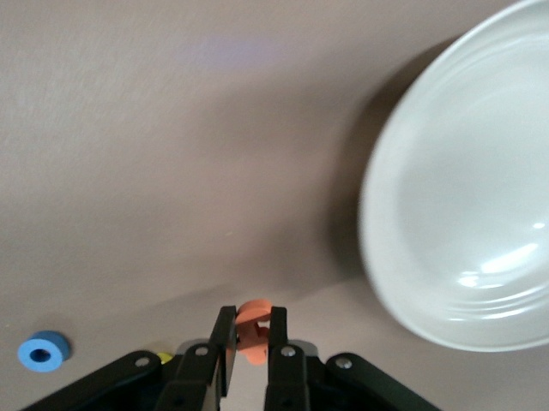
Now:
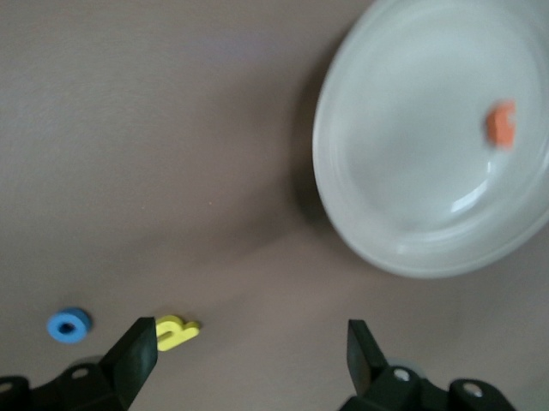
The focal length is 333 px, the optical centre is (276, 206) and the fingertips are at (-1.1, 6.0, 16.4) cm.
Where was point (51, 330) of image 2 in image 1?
[22, 356]
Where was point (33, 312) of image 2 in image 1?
[3, 331]
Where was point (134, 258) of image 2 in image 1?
[132, 284]
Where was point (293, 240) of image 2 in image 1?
[319, 286]
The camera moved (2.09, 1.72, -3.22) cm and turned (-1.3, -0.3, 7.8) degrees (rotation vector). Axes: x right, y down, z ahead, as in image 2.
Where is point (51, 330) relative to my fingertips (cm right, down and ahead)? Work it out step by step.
Match in image 1: (22, 356)
Lens distortion: small
With the camera's turn undone = (22, 356) rotated by (1.3, 0.3, -7.8) degrees = (49, 379)
Parallax in y = 379 - 330 = 49 px
Pixels from centre = 379 - 206 = 173 px
Depth = (focal length · move down - pixels from centre · move ahead) / parallax = (333 · 1.72 - 173 · (-3.22)) / 49 = (572.76 - (-557.06)) / 49 = 1129.82 / 49 = 23.1 cm
Right of the camera ≈ -15.8 cm
Down from the camera ≈ 8.7 cm
From the fingertips = (right, down, depth) - fingertips = (-15.8, 8.7, 23.1) - (-1.1, 6.0, 16.4) = (-14.7, 2.7, 6.7) cm
Is that point where the fingertips would close? no
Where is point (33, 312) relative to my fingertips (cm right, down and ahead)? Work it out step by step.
Match in image 1: (3, 331)
Lens distortion: small
With the camera's turn undone = (3, 331) rotated by (1.3, 0.3, -7.8) degrees = (27, 357)
Parallax in y = 357 - 312 = 45 px
Pixels from centre = 357 - 206 = 151 px
Depth = (focal length · move down - pixels from centre · move ahead) / parallax = (333 · 1.72 - 151 · (-3.22)) / 45 = (572.76 - (-486.22)) / 45 = 1058.98 / 45 = 23.5 cm
Right of the camera ≈ -17.4 cm
Down from the camera ≈ 7.6 cm
From the fingertips = (right, down, depth) - fingertips = (-17.4, 7.6, 23.5) - (-1.1, 6.0, 16.4) = (-16.3, 1.6, 7.1) cm
Is that point where the fingertips would close? no
